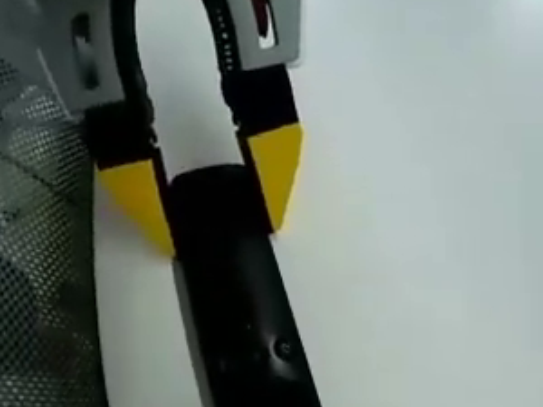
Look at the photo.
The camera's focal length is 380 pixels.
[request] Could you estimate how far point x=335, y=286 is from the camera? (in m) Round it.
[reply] It's 0.16 m away.
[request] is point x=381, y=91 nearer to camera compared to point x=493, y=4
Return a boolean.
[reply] true
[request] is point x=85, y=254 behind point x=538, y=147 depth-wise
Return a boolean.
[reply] false
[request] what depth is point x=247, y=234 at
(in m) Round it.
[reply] Close to 0.15 m.
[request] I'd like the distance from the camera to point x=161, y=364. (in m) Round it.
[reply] Depth: 0.14 m.
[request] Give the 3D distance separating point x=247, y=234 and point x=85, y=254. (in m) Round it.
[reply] It's about 0.08 m.
